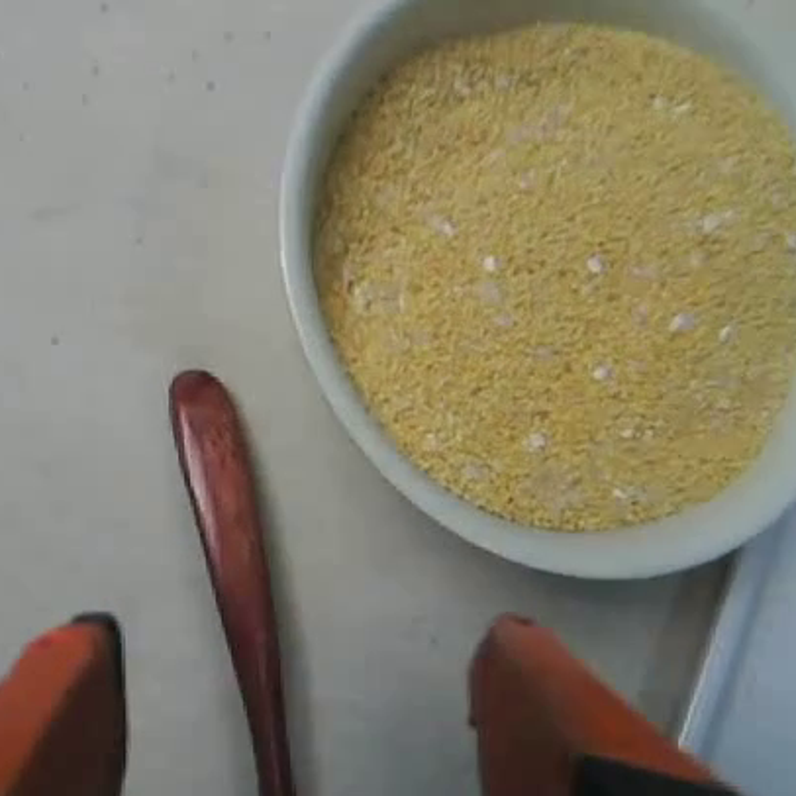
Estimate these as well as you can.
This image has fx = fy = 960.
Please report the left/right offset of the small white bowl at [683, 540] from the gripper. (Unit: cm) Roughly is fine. Right 7 cm
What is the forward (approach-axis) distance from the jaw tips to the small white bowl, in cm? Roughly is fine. 6 cm
